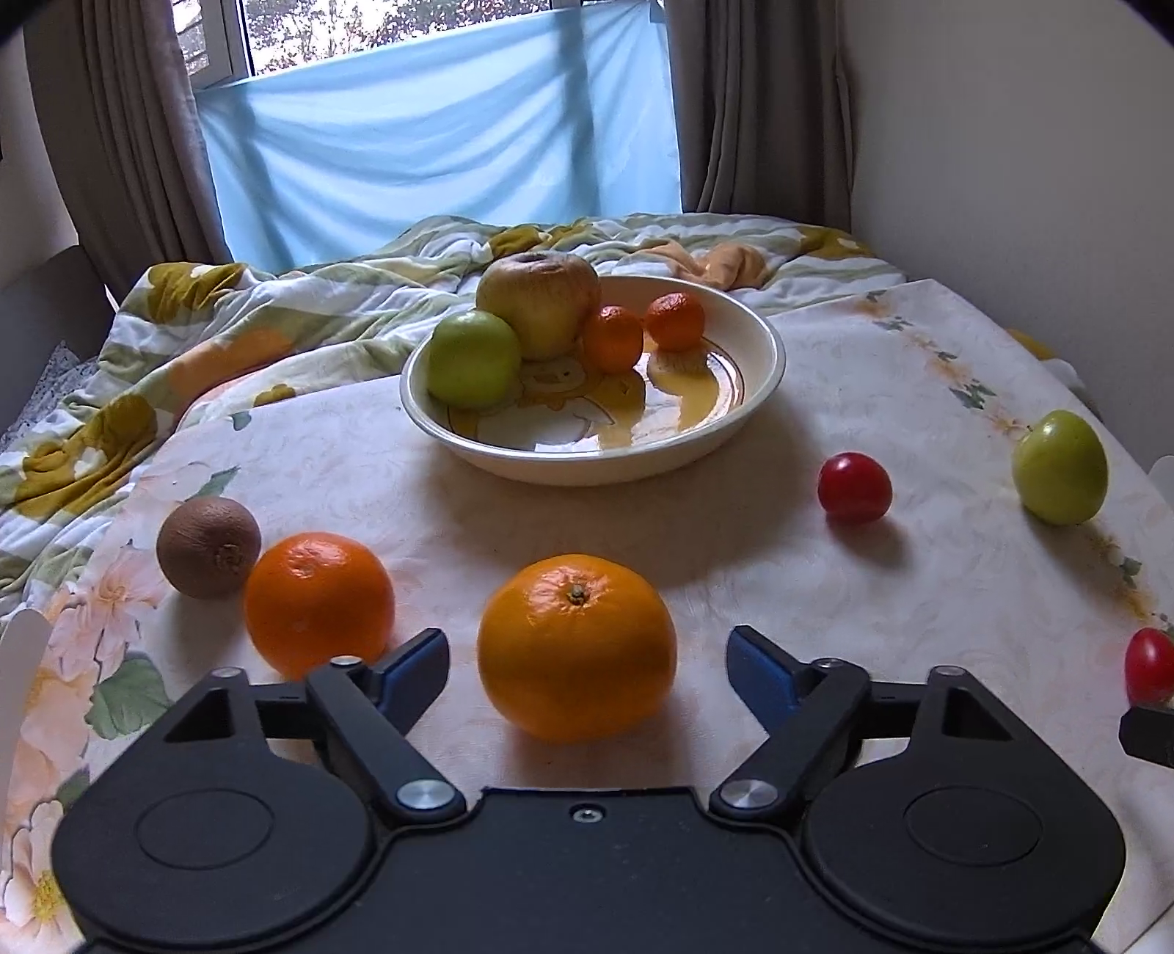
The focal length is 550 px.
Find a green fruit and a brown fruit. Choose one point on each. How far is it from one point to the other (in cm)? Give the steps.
Green fruit: pixel (475, 352), depth ≈ 25.7 cm
Brown fruit: pixel (210, 541), depth ≈ 19.5 cm
Gap across the image ≈ 14.1 cm
Depth gap = 25.7 - 19.5 = 6.2 cm
Total distance = sqrt(gap across the image^2 + depth gap^2) = sqrt(14.1^2 + 6.2^2) = 15.4 cm
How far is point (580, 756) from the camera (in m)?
0.157
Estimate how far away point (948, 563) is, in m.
0.192
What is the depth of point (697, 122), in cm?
109.0
